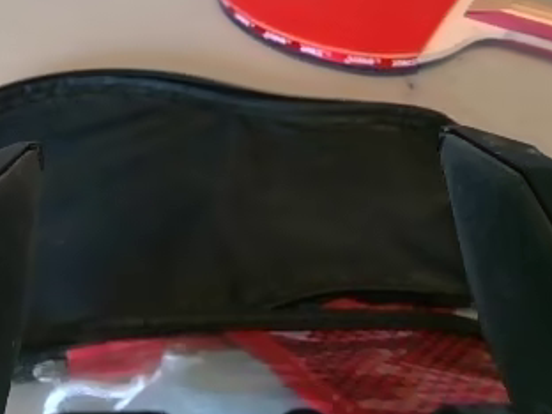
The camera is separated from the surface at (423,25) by 39 cm.
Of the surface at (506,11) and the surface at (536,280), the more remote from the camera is the surface at (506,11).
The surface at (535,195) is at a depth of 10 cm.
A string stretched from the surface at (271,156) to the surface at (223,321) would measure 11 cm.
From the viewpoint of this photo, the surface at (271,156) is 32 cm away.
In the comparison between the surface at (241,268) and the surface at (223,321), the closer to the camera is the surface at (223,321).
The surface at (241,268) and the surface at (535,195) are 19 cm apart.
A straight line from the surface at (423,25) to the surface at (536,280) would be 32 cm long.
